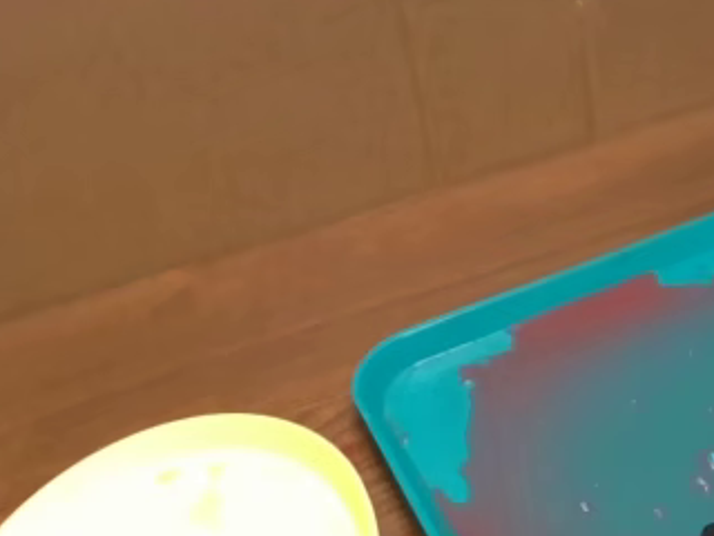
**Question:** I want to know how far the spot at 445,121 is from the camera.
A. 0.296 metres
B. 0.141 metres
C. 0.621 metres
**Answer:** C

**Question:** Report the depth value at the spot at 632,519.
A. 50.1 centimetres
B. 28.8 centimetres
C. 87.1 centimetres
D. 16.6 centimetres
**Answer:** B

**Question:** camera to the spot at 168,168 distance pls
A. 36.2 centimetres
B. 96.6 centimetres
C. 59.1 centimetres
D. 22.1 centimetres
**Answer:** C

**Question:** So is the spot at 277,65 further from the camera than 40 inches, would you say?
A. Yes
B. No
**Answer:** B

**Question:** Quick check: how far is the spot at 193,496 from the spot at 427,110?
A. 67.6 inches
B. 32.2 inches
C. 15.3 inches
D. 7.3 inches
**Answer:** C

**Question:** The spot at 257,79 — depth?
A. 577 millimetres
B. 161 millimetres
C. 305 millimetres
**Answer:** A

